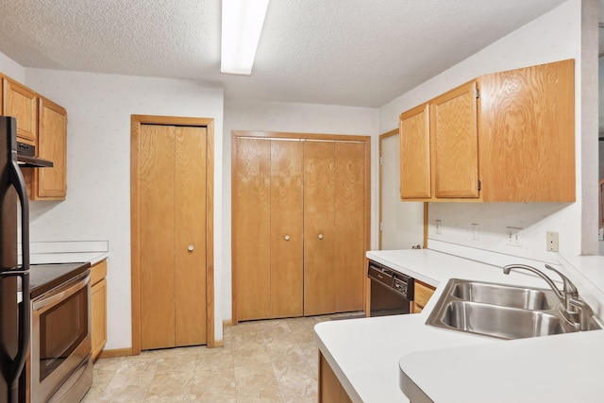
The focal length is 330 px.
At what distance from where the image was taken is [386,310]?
2357mm

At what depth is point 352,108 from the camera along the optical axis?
3854 mm

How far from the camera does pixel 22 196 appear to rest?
1343mm

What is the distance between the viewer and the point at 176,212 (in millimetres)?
2939

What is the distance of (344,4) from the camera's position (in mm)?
1822

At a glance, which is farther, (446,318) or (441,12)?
(441,12)

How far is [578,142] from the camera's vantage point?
5.64 ft

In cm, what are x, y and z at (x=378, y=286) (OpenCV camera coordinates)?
(58, 64, 248)

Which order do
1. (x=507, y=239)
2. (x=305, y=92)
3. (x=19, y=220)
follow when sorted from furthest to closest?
(x=305, y=92), (x=19, y=220), (x=507, y=239)

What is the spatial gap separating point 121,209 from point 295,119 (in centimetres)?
200

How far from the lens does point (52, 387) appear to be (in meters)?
1.81

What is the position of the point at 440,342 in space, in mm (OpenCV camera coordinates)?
(444, 452, 1054)

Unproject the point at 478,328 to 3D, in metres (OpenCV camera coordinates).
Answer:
(0.81, 0.58, 1.50)

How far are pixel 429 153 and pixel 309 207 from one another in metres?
1.64

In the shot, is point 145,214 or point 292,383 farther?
point 145,214

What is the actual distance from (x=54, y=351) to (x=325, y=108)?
3192 mm

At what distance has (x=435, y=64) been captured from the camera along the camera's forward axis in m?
2.64

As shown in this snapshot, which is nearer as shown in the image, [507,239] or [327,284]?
[507,239]

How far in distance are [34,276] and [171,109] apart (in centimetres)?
165

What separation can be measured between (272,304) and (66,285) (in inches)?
82.8

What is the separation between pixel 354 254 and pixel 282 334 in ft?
4.01

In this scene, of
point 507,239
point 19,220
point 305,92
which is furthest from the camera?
point 305,92

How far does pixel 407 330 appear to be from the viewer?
113cm
